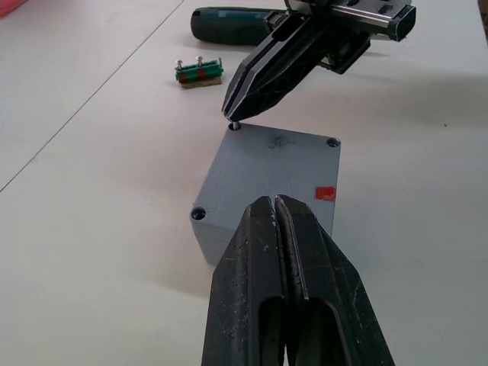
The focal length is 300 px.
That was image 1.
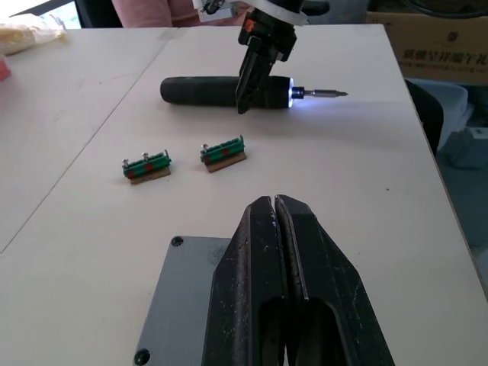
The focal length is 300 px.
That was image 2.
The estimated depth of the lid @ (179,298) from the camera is 16.3 centimeters.
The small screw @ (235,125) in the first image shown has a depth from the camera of 18.8 centimeters.
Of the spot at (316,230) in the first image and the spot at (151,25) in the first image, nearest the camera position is the spot at (316,230) in the first image.
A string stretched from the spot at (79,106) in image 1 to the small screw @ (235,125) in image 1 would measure 20.7 centimeters.
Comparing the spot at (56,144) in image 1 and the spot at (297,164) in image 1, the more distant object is the spot at (56,144) in image 1.
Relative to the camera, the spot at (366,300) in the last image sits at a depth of 6.0 centimeters.
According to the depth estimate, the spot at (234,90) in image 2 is 35.8 centimeters from the camera.
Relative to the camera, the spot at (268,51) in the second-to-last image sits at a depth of 17.2 centimeters.
